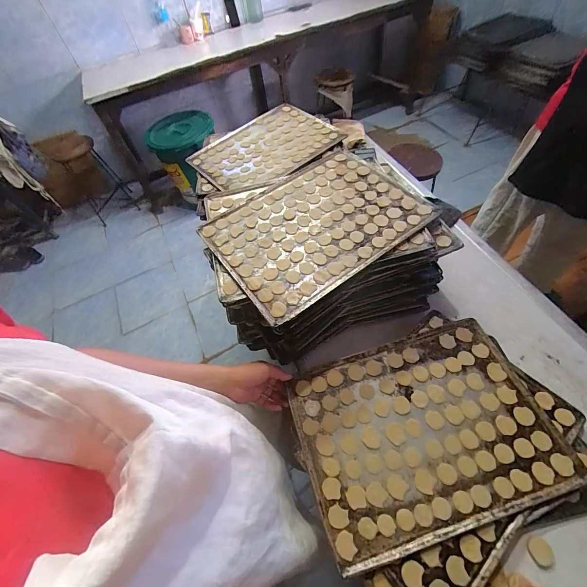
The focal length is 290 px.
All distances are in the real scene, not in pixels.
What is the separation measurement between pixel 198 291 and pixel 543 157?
5.879 feet

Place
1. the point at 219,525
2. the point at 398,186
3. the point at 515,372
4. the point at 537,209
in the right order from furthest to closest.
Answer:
the point at 537,209, the point at 398,186, the point at 515,372, the point at 219,525

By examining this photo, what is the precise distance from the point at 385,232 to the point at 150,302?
174.0 centimetres

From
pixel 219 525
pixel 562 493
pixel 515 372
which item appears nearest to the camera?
pixel 219 525

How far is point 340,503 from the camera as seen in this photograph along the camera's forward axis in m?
0.509

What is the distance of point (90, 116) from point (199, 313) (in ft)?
5.558

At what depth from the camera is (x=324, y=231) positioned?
0.643 m

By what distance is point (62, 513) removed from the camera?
17.6 cm

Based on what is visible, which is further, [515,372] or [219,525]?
[515,372]

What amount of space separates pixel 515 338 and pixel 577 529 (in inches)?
13.30

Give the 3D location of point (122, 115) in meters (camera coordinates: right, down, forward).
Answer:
(-1.287, -1.342, 2.206)

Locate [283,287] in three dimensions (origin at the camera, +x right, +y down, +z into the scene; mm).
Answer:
(-19, -11, 563)

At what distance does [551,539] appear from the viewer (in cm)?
48.0

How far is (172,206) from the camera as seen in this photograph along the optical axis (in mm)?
2418

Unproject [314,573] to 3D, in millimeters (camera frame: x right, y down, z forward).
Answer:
(77, 1037, 1085)

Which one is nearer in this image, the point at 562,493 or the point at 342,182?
the point at 562,493

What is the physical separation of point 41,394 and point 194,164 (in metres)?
0.970

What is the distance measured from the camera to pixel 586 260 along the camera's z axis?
4.804 ft

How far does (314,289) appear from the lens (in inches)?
22.04

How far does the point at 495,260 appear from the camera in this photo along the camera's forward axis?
777mm

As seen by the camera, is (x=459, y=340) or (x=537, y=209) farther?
(x=537, y=209)

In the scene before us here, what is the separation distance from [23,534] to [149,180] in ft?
9.031

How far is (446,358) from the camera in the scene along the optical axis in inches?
24.70
